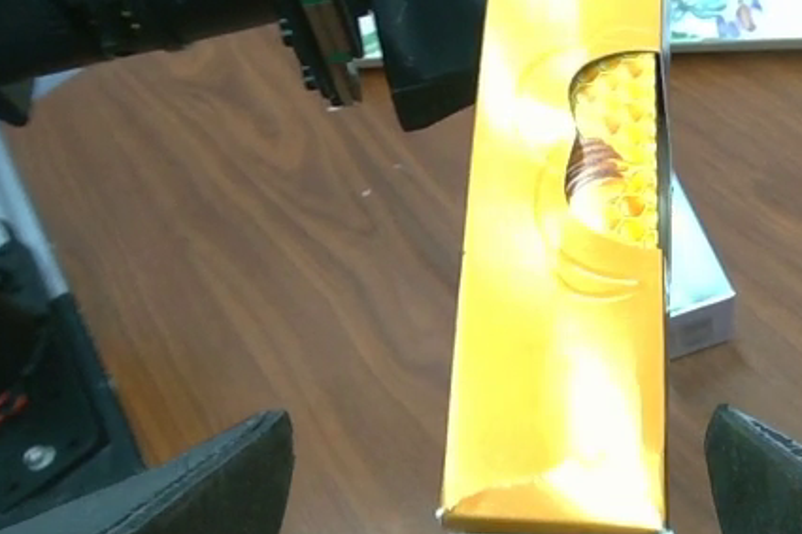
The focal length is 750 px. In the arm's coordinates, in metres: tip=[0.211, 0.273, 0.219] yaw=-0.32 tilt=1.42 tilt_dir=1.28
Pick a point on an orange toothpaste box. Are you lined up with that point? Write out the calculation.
Orange toothpaste box: pixel (553, 474)
Where the gripper would land if lowered vertically: (496, 425)
Gap right in the image ≈ 0.014 m
Gap up in the image ≈ -0.016 m
Image right, in the arm's axes = (cos(yaw), sin(yaw)) = (cos(-0.32), sin(-0.32)) = (0.949, -0.315)
Image up, in the arm's axes = (-sin(yaw), cos(yaw)) = (0.315, 0.949)
Move = gap right * image right + gap up * image up = 0.014 * (0.949, -0.315) + (-0.016) * (0.315, 0.949) = (0.008, -0.020) m
New position = tip + move = (0.211, 0.273) + (0.008, -0.020) = (0.219, 0.253) m
Length of the move = sqrt(0.008^2 + (-0.020)^2) = 0.022 m
Lined up (within 0.02 m)? 0.022 >= 0.02, so no
